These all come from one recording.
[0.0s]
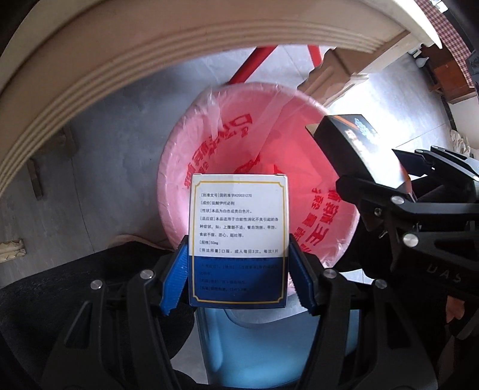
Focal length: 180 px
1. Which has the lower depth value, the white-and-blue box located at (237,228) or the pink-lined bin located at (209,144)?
The white-and-blue box.
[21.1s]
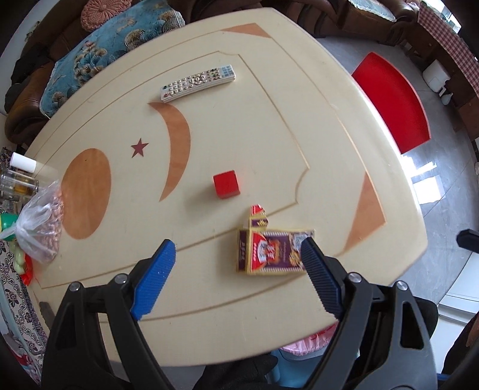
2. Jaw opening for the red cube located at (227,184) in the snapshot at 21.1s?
2.9 cm.
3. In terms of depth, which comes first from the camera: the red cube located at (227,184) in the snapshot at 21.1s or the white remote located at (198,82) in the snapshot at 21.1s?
The red cube.
